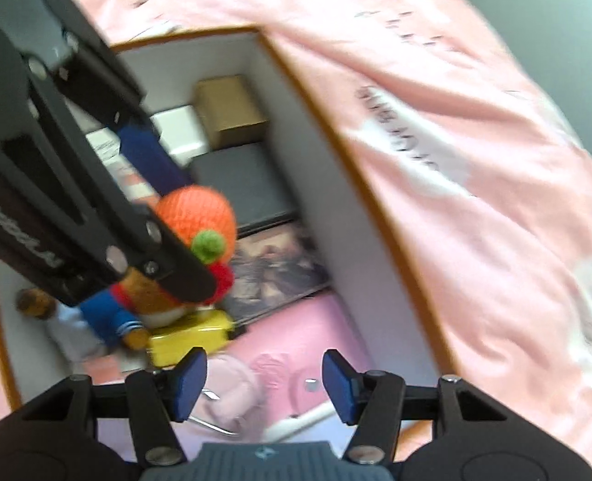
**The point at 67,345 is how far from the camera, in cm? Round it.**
17 cm

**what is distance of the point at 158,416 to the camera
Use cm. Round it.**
7 cm

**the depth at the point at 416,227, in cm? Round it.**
30 cm

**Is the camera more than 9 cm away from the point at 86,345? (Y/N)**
Y

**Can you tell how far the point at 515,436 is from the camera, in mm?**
52 mm

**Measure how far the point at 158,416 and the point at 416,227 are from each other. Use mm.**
278 mm

